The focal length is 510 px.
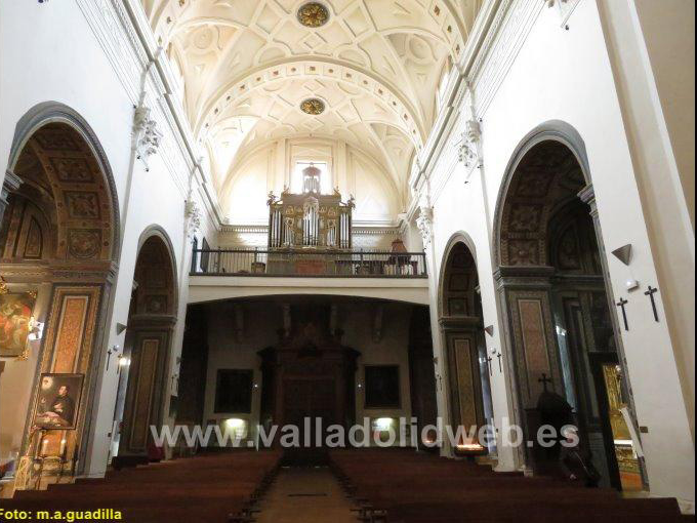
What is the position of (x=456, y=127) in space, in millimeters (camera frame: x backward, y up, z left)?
(-10501, 2768, -2237)

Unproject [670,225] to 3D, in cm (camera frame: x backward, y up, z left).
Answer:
(-429, 31, -272)

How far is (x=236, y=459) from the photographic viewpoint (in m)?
8.77

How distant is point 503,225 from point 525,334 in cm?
178

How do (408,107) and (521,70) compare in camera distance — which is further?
(408,107)

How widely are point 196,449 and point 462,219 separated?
381 inches

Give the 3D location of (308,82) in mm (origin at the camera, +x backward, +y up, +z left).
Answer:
(-14574, 5142, 1164)

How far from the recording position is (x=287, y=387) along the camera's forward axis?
1473 centimetres

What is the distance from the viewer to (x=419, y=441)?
47.9 ft

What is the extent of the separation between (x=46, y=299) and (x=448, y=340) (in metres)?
7.96

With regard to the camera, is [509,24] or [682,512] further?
[509,24]

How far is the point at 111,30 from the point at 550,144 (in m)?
6.58

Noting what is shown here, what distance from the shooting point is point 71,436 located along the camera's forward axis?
6911mm

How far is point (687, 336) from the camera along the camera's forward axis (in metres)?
4.13

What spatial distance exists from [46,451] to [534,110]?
8.08 metres

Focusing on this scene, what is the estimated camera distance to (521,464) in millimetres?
7452

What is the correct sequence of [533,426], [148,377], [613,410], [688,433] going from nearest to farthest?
[688,433] → [533,426] → [613,410] → [148,377]

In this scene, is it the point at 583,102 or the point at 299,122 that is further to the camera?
the point at 299,122

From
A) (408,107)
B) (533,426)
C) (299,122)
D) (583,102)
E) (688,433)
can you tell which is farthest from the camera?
(299,122)

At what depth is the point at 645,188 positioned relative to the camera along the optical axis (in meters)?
4.57

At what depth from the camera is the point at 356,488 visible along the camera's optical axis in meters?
6.50

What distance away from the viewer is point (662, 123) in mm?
4288

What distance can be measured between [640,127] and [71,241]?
775 centimetres
